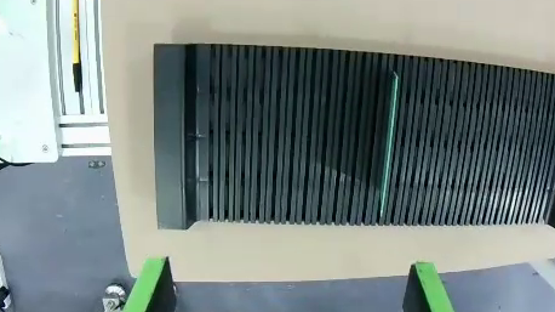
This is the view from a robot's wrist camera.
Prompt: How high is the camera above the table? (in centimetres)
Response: 43.0 centimeters

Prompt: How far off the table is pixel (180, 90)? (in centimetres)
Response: 4.4 centimeters

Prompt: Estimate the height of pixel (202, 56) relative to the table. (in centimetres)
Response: 2.3 centimeters

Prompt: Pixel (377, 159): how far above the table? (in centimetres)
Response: 2.2 centimeters

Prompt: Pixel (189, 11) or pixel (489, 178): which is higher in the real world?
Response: pixel (489, 178)

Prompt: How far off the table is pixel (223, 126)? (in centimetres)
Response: 2.3 centimeters

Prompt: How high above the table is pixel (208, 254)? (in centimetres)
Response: 0.0 centimeters

